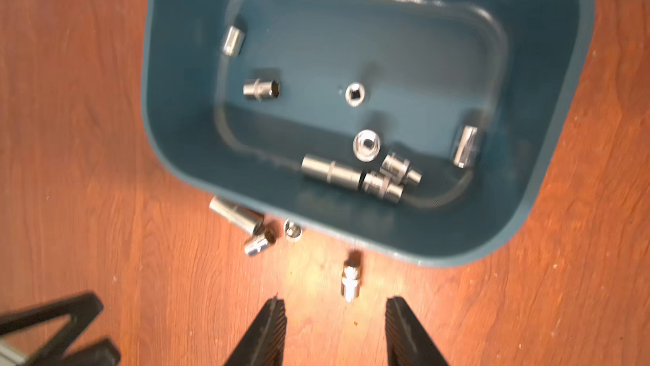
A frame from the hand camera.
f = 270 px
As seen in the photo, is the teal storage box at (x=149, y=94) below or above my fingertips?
Above.
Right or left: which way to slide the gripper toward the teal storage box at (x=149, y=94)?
Left.
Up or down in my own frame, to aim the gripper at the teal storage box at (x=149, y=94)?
Up.
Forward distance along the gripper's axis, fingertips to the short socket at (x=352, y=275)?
3.7 inches.
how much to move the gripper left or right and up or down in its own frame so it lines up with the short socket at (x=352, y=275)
0.4 inches right and 3.3 inches down.
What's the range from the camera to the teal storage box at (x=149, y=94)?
7.3 inches.
